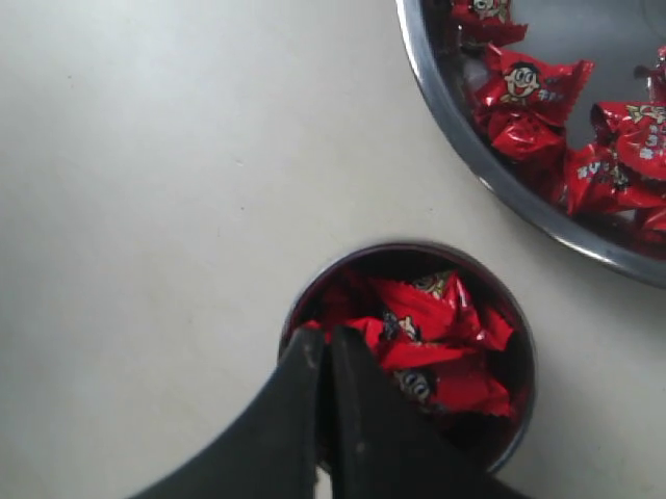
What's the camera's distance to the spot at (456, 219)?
Approximately 20.9 centimetres.
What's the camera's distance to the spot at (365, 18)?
Approximately 22.0 centimetres.
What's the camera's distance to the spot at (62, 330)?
Approximately 22.4 centimetres.
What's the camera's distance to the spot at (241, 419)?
Approximately 7.8 centimetres.
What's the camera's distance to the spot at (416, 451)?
Approximately 7.0 centimetres.
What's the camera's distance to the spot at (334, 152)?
Approximately 21.7 centimetres.
